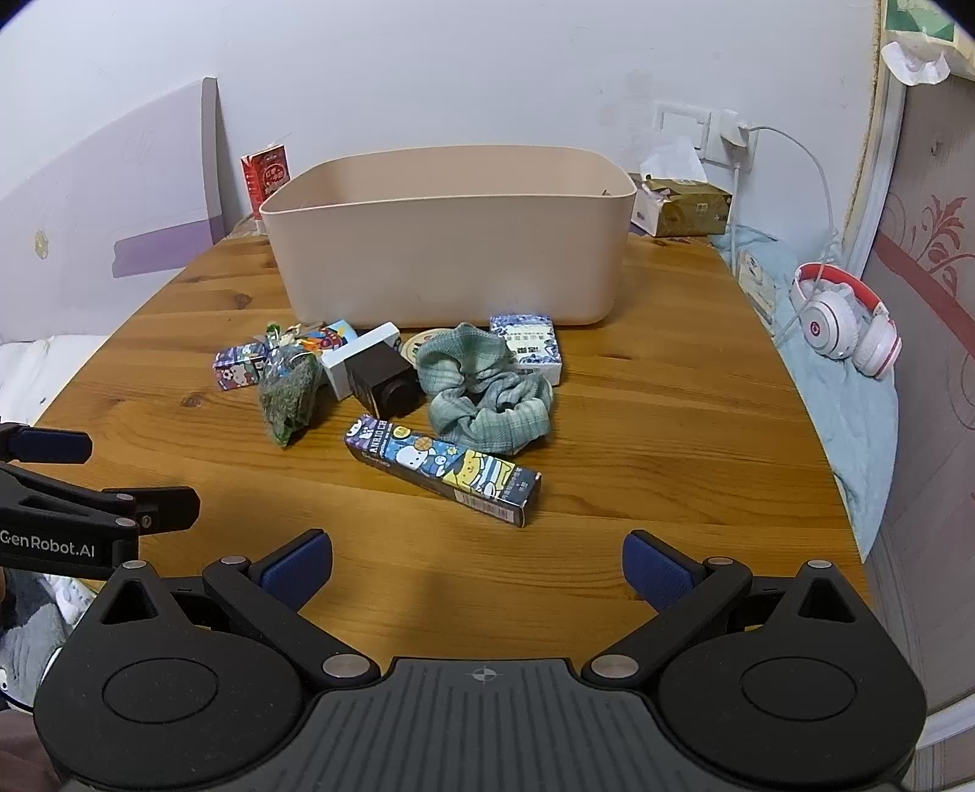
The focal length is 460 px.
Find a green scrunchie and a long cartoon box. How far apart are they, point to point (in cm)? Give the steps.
Green scrunchie: at (484, 390), depth ≈ 29.1 cm
Long cartoon box: at (442, 468), depth ≈ 23.4 cm
Gap in the image plane ≈ 5.0 cm
Depth gap = 29.1 − 23.4 = 5.7 cm
Straight-line distance = √(gap in the image plane² + depth gap²) = √(5.0² + 5.7²) = 7.6 cm
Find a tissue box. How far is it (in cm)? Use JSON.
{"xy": [682, 204], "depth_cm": 48.8}
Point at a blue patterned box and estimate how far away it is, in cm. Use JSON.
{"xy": [527, 346], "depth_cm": 30.7}
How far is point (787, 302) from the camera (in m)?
0.511
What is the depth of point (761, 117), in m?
0.495
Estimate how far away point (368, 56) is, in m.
0.535
